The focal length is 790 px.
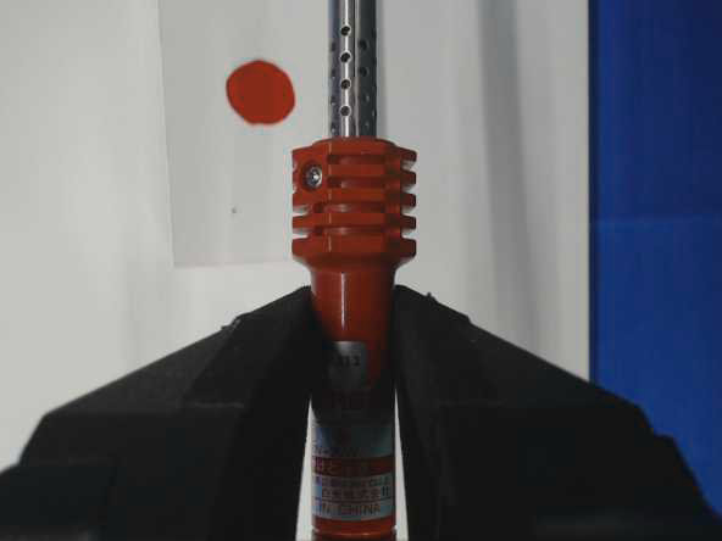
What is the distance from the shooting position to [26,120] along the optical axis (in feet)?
0.762

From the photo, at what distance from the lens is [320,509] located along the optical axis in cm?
15.1

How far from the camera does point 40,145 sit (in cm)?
23.4

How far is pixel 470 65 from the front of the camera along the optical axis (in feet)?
0.854

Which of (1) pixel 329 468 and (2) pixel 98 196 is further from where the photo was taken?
(2) pixel 98 196

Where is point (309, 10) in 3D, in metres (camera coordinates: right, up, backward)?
(-0.016, 0.080, -0.245)

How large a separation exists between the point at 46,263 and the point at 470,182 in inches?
5.37

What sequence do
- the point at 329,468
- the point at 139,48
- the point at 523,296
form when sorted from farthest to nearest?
the point at 523,296 → the point at 139,48 → the point at 329,468

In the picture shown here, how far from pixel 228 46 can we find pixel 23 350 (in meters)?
0.111

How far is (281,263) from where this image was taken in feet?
0.831

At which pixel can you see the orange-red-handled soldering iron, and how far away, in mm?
(350, 223), 145 mm

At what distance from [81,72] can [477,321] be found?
0.149 m

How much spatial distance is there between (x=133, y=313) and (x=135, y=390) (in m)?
0.164

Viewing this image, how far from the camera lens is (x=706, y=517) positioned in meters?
0.068

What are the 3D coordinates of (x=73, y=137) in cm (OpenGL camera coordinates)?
(-8.5, 4.0, -23.6)

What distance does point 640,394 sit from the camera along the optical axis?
0.292 metres

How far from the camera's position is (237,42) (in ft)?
0.792

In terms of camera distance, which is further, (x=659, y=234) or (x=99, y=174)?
(x=659, y=234)
